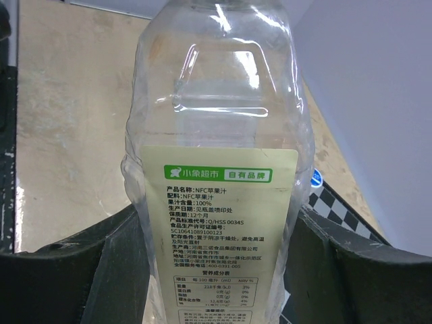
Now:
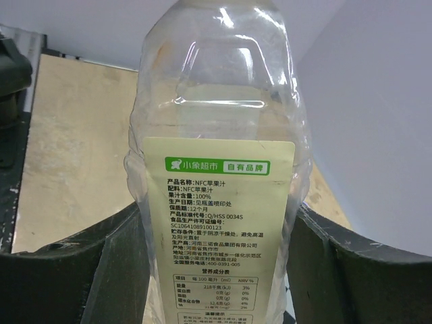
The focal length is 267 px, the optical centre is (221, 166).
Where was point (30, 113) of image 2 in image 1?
[15, 67]
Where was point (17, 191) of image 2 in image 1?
[13, 155]
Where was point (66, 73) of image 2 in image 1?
[51, 19]
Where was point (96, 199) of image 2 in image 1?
[96, 161]
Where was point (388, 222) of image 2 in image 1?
[396, 181]
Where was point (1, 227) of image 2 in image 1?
[2, 193]
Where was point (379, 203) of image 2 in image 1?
[388, 161]
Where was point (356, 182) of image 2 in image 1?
[366, 139]
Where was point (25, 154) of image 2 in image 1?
[16, 115]
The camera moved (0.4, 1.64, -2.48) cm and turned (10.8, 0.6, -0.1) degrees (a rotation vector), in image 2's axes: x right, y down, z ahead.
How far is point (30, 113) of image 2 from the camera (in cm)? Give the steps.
Match in image 1: (15, 67)
Lens distortion: small
With the camera's turn undone = (15, 67) rotated by (-10.8, -0.6, 0.1) degrees = (21, 120)
Shift in x = 21 − 30 = -9 px, too small to triangulate
Depth ≈ 48.5 cm
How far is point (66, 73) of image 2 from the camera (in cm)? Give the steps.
Match in image 1: (51, 19)
Lens distortion: small
With the camera's turn undone = (51, 19) rotated by (-10.8, -0.6, 0.1) degrees = (61, 78)
Shift in x = 61 − 66 = -5 px, too small to triangulate
Depth ≈ 58.9 cm
